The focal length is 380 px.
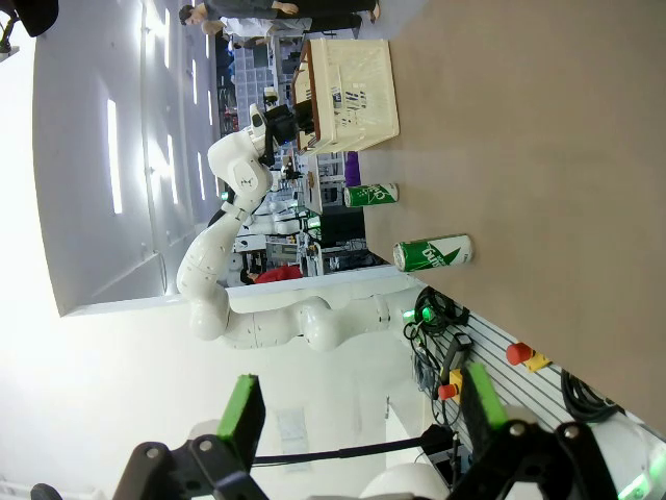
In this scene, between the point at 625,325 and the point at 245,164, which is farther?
the point at 245,164

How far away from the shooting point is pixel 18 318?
176.1 cm

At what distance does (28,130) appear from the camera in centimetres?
166.1

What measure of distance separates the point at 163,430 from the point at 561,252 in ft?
7.778

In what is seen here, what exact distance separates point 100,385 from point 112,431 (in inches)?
13.78

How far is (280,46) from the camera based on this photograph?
22.829ft

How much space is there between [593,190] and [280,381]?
2.043m

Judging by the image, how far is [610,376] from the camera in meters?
0.336

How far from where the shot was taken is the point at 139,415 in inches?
78.05

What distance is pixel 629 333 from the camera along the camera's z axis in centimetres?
31.1

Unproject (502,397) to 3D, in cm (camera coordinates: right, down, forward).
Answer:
(38.4, 31.9, 76.0)

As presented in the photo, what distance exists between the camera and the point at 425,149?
761 mm

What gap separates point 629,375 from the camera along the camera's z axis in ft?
1.007

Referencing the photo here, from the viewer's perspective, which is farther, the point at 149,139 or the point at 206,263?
the point at 149,139

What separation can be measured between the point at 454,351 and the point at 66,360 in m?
2.221

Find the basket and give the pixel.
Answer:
(349, 94)

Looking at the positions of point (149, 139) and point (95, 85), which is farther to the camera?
point (149, 139)

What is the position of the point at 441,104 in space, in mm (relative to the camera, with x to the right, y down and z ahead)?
(204, -289, 653)
